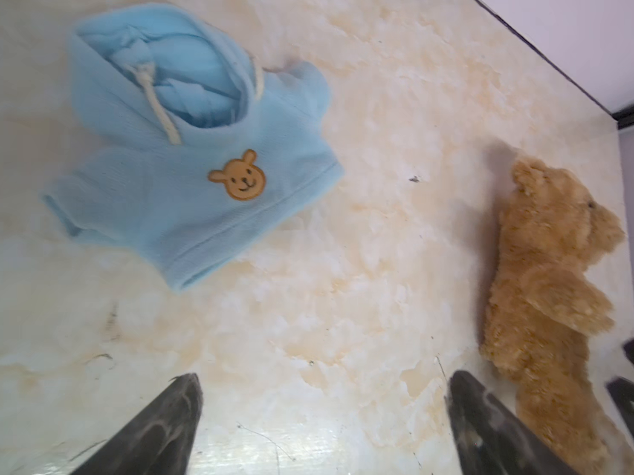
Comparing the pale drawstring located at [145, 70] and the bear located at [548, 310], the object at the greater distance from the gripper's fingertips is the bear.
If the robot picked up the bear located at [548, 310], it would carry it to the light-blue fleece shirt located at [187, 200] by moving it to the left in the frame.
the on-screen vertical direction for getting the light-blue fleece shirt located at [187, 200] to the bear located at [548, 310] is down
